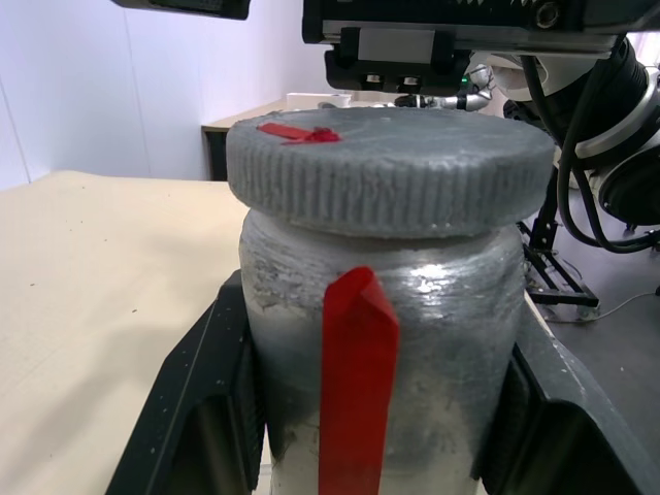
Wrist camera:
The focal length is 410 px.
### How much is the distance from point x=496, y=415 to point x=41, y=427, in inches? Leave out the unit.
11.5

### How much is the distance from point x=606, y=185 to point x=441, y=38, in inches? Leave out the unit.
9.1

### How much is the distance from point x=594, y=83 to point x=29, y=156, in inches? Leave out the unit.
32.2

### Tell me the distance from the viewpoint to point x=41, y=427. Measure in inches. Leave out the unit.
9.9

### Would point x=606, y=185 be farther from the viewpoint than point x=496, y=415? Yes or no?
yes

